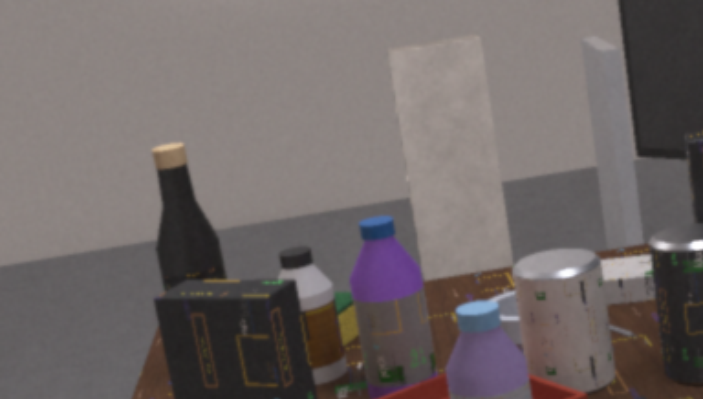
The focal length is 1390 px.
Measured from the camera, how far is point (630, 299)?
1.356 metres

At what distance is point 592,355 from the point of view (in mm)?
1138

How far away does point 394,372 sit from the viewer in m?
1.196

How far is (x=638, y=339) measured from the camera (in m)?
1.255

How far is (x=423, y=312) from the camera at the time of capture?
1.202 metres

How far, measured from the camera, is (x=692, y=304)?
1.104 meters

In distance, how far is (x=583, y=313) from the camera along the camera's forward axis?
1128 millimetres
